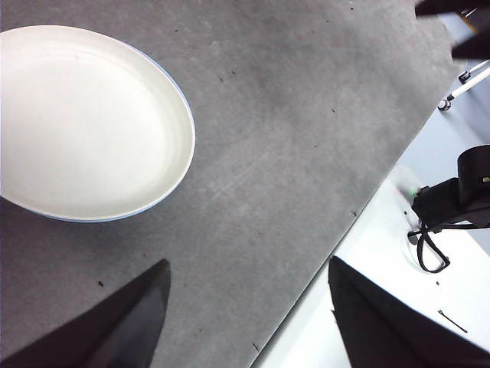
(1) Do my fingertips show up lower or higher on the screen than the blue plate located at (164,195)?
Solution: lower
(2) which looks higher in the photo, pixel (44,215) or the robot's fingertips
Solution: pixel (44,215)
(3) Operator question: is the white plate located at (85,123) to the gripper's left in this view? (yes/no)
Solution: yes
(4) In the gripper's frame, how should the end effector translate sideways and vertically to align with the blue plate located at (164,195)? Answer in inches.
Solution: 3.0 in to the left, 1.7 in down
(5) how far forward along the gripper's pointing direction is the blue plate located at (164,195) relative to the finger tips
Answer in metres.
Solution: 0.175 m
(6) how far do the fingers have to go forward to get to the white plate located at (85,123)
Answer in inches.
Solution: 8.7 in
